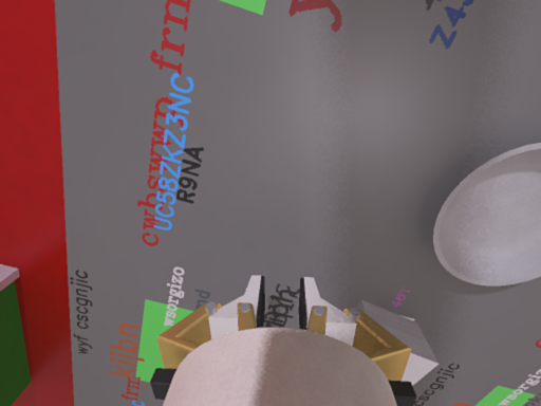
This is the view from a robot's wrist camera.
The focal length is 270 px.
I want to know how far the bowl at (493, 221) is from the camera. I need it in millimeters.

155 millimeters

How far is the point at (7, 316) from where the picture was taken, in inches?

41.7 inches

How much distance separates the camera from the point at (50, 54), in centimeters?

69.7 centimeters

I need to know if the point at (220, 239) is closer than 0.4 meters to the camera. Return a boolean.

true

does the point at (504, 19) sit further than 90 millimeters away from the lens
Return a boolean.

true

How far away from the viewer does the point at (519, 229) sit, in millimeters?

156 millimeters

